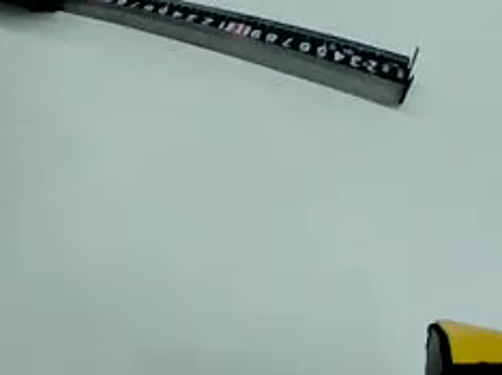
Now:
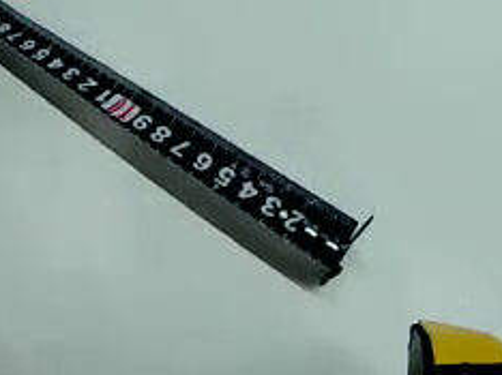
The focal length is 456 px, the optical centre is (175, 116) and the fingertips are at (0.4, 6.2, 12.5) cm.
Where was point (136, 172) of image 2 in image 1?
[257, 67]
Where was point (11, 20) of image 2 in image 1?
out of view
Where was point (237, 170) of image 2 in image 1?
[327, 46]
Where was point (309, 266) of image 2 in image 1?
[389, 88]
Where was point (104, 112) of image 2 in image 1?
[228, 34]
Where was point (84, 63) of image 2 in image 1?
[198, 10]
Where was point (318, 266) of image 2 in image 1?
[396, 86]
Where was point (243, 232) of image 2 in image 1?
[343, 81]
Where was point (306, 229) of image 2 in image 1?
[382, 68]
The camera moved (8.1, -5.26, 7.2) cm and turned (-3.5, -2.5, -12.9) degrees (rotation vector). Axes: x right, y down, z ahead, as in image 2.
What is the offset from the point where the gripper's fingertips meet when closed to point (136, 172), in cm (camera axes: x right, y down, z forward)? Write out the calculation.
Same point in image 1: (257, 67)
Lens distortion: small
With the camera's turn undone = (257, 67) rotated by (3.5, 2.5, 12.9) degrees = (290, 60)
Disparity in x = 290 - 136 = 154 px
Pixels from centre = 290 - 175 = 115 px
Depth = (focal length * move right - pixels from centre * move ahead) / disparity = (456 * 8.1 - 115 * 7.2) / 154 = (3693.6 - 828) / 154 = 2865.6 / 154 = 18.6 cm
Right of the camera = (x - centre x) * depth / focal length = (136 - 175) * 18.6 / 456 = -1.6 cm
Down from the camera = (y - centre y) * depth / focal length = (172 - 116) * 18.6 / 456 = 2.3 cm
Offset = (right, down, depth) - fingertips = (-1.6, 2.3, 18.6) - (0.4, 6.2, 12.5) = (-2.0, -3.9, 6.1) cm
Between the fingers? no
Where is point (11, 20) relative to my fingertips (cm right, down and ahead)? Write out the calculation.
Same point in image 1: out of view, so can't triangulate
Depth by eye ~ 21.6 cm
Right of the camera ~ -8.2 cm
Down from the camera ~ -4.9 cm
Offset = (right, down, depth) - fingertips = (-8.2, -4.9, 21.6) - (0.4, 6.2, 12.5) = (-8.6, -11.1, 9.1) cm
Between the fingers? no
